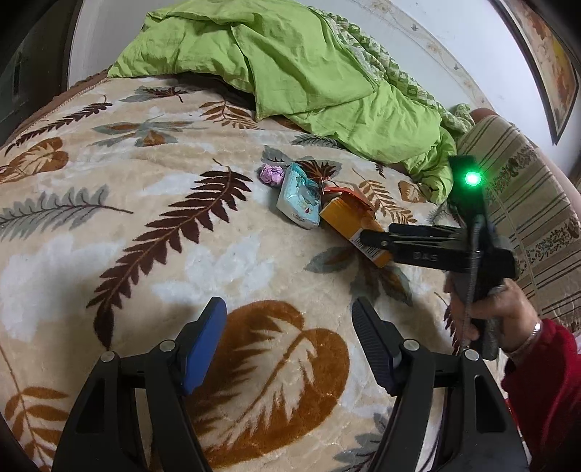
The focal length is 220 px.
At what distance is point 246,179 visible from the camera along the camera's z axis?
0.264 metres

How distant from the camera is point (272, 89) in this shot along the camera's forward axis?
374 mm

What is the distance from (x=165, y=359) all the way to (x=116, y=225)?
14.8 centimetres

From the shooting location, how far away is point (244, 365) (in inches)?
5.29

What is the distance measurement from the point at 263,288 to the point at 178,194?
5.05 inches

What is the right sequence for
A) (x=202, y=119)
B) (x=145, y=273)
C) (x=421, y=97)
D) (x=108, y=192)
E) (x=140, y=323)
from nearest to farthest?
1. (x=140, y=323)
2. (x=145, y=273)
3. (x=108, y=192)
4. (x=202, y=119)
5. (x=421, y=97)

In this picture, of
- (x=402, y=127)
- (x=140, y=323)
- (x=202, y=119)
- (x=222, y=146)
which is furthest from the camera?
(x=402, y=127)

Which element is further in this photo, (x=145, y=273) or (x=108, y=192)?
(x=108, y=192)

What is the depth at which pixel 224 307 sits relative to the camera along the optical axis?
119mm

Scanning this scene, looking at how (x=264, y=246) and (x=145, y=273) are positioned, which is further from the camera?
(x=264, y=246)

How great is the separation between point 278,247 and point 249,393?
13.9 centimetres

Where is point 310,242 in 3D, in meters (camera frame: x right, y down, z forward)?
(0.023, 0.001, 0.246)

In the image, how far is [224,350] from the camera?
5.36 inches

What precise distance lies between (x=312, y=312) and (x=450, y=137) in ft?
2.640

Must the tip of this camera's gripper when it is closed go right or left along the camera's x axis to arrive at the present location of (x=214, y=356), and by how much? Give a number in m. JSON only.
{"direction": "left", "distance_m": 0.050}

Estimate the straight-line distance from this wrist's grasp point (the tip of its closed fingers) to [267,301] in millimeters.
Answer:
52

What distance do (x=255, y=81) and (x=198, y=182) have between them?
0.277 metres

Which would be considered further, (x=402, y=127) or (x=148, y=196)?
(x=402, y=127)

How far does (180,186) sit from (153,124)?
0.536ft

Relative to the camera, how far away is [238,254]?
0.195m

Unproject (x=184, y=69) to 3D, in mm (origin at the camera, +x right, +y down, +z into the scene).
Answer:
(-221, -362, 324)

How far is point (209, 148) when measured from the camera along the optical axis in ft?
0.898

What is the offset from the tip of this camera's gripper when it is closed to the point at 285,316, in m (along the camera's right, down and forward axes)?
(-0.004, 0.025, 0.045)

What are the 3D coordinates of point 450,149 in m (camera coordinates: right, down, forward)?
(0.545, -0.316, 0.565)

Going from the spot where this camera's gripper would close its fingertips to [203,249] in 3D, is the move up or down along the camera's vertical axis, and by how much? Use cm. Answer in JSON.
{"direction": "up", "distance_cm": 2.9}

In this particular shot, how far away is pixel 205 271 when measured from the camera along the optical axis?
6.69 inches

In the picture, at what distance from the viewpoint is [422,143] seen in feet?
1.739
